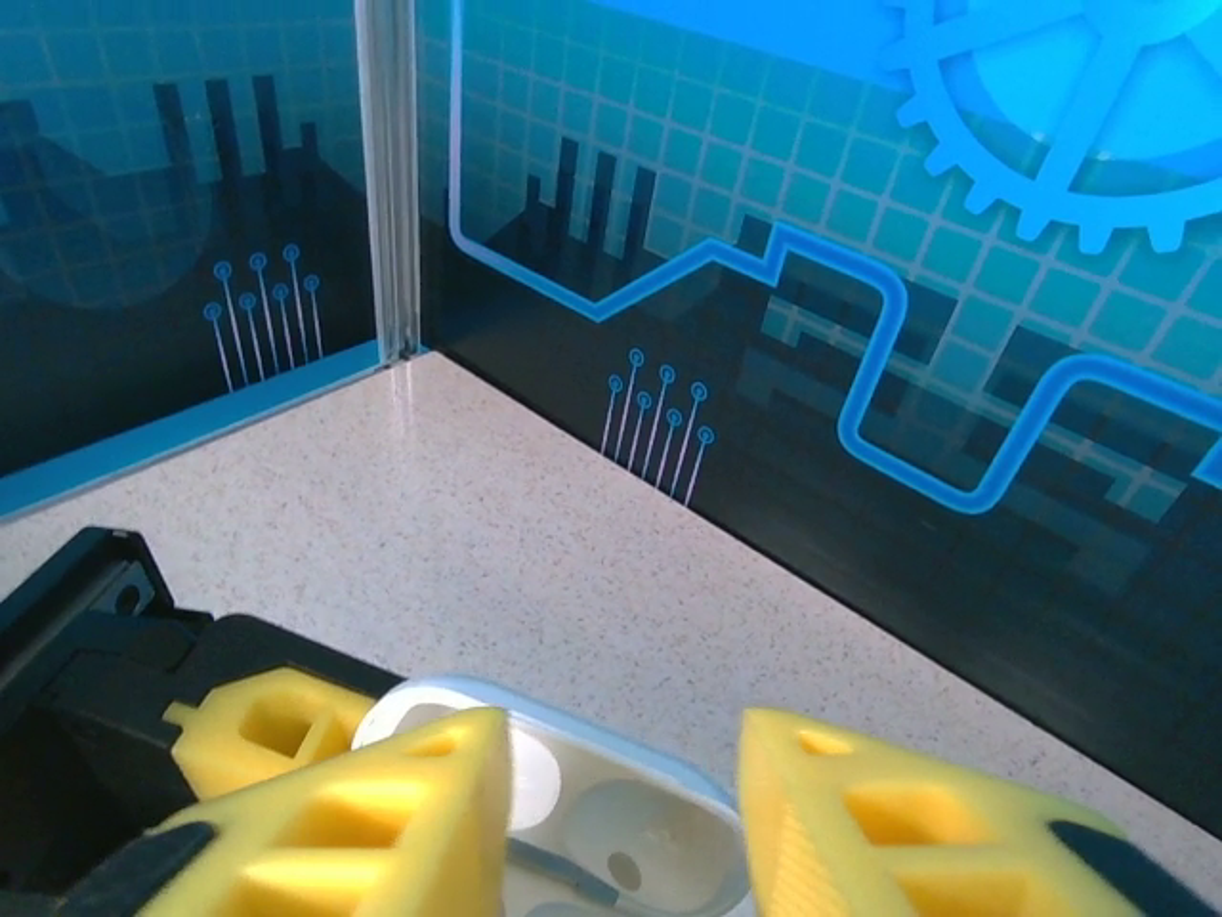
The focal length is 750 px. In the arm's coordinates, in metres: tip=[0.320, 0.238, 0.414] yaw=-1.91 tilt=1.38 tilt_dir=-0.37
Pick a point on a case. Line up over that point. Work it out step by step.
Case: pixel (640, 849)
Where the gripper would land: (610, 796)
Error right in the image ≈ 0.005 m
Error up in the image ≈ -0.002 m
Image right, in the arm's axes = (cos(yaw), sin(yaw)) = (cos(-1.91), sin(-1.91)) = (-0.333, -0.943)
Image up, in the arm's axes = (-sin(yaw), cos(yaw)) = (0.943, -0.333)
Move = error right · image right + error up · image up = 0.005 · (-0.333, -0.943) + (-0.002) · (0.943, -0.333) = (-0.004, -0.004) m
Target = tip + move = (0.320, 0.238) + (-0.004, -0.004) = (0.316, 0.234) m
Length of the move = √((-0.004)² + (-0.004)²) = 0.006 m
Already lined up (within 0.02 m)? 0.006 < 0.02, so yes
